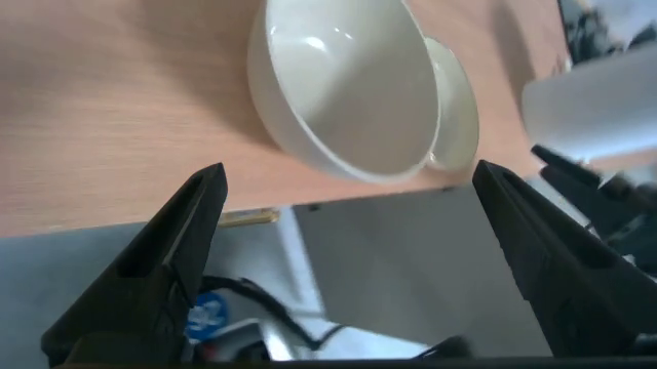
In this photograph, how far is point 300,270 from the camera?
1079 millimetres

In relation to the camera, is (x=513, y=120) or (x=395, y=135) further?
(x=513, y=120)

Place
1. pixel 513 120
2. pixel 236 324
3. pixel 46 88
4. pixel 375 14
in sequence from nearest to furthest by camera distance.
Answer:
1. pixel 46 88
2. pixel 375 14
3. pixel 513 120
4. pixel 236 324

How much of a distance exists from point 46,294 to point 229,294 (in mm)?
370

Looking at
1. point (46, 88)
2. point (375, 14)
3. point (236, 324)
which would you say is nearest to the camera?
point (46, 88)

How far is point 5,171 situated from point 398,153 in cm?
19.3

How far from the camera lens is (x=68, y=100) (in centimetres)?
14.0

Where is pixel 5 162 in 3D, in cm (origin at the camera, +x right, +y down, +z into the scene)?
(-12.3, -1.0, 12.5)

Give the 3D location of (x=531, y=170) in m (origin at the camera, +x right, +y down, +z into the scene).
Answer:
(0.314, -0.028, 0.512)

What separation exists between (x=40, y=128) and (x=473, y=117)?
352mm

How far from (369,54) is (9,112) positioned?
0.19m

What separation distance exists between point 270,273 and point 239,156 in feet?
2.85

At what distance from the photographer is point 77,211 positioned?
13.7 cm

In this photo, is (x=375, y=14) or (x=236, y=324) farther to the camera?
(x=236, y=324)

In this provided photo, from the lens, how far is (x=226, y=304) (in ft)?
2.26

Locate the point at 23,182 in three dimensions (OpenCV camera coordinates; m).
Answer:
(-0.118, -0.002, 0.128)

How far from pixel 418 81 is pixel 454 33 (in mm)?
222

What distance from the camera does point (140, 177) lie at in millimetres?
155

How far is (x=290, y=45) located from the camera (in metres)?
0.21

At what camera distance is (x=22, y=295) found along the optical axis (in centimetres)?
65.2

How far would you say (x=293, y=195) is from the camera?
0.21 metres

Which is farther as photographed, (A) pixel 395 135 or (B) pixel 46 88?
(A) pixel 395 135

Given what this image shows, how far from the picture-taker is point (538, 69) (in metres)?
0.61
